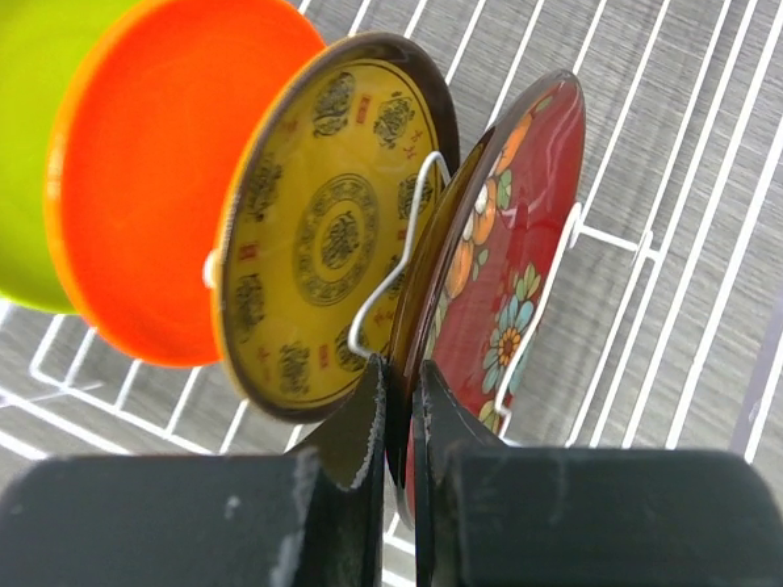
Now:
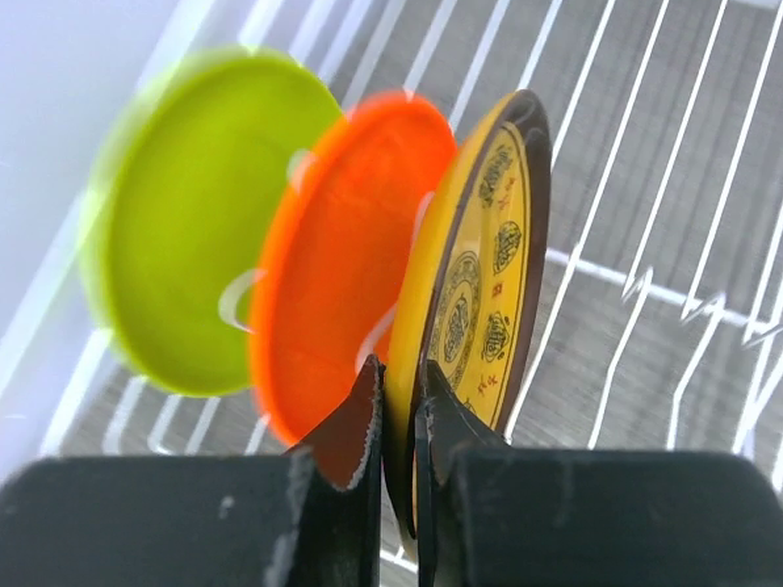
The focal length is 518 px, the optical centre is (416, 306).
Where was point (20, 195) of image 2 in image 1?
out of view
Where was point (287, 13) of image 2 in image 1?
out of view
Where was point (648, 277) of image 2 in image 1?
hidden
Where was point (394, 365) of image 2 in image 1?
moved
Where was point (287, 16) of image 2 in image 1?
out of view
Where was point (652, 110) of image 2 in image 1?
[551, 32]
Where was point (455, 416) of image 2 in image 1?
on the gripper
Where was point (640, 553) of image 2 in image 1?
on the gripper
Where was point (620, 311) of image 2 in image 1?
hidden
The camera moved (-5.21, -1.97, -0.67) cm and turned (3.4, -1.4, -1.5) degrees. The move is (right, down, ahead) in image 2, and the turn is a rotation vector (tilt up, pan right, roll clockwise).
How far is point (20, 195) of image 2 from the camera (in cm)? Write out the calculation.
Same point in image 1: out of view, so can't triangulate
Depth by eye: about 22.2 cm
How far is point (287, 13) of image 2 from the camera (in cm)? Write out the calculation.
Same point in image 1: out of view, so can't triangulate
Depth by eye: about 29.3 cm
